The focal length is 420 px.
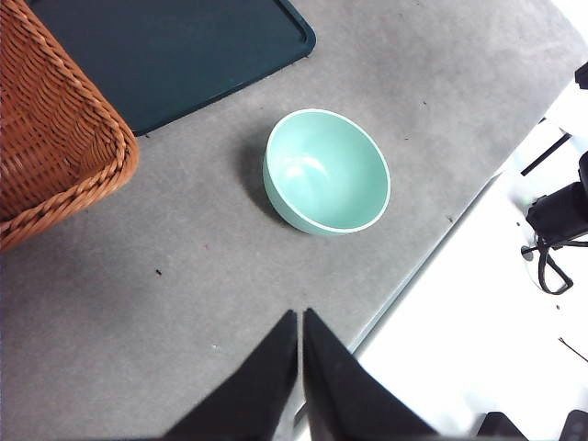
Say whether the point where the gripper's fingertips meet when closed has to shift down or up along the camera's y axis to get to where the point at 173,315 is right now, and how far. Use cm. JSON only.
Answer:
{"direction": "down", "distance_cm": 4.3}

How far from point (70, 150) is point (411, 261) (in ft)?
1.06

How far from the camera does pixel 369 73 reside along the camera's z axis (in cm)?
51.8

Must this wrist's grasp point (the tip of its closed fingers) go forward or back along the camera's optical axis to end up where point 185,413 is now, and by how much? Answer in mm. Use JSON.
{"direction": "forward", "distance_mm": 175}

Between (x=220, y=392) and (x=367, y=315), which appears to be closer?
(x=220, y=392)

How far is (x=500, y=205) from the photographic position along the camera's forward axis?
517mm

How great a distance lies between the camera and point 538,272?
0.50 meters

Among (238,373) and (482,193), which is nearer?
(238,373)

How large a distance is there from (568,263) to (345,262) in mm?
317

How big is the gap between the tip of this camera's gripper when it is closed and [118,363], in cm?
22.4

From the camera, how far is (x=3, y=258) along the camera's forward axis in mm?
288

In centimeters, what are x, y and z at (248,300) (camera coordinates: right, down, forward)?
(-4.4, 6.7, 34.7)

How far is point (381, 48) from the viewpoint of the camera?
0.55 m

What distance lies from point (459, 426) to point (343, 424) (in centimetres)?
37.0

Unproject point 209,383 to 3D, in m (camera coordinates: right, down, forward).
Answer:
(-0.068, 0.121, 0.312)

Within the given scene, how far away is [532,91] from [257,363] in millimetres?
714

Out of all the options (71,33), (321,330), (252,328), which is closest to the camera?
(321,330)

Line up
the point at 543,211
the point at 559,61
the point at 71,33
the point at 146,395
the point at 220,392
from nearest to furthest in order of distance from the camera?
the point at 220,392 < the point at 146,395 < the point at 71,33 < the point at 543,211 < the point at 559,61

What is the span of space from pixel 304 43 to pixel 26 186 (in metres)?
0.32

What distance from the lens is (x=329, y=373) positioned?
85 mm

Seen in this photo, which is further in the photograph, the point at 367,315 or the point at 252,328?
the point at 367,315

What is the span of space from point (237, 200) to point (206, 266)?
69 millimetres

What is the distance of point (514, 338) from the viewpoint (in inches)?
17.47

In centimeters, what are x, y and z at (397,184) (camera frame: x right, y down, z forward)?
(10.8, -4.1, 46.6)

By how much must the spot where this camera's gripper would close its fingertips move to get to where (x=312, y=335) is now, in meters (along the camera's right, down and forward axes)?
(0.002, -0.002, -0.021)

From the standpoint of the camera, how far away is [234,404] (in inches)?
2.96

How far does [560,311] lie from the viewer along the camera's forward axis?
487 millimetres
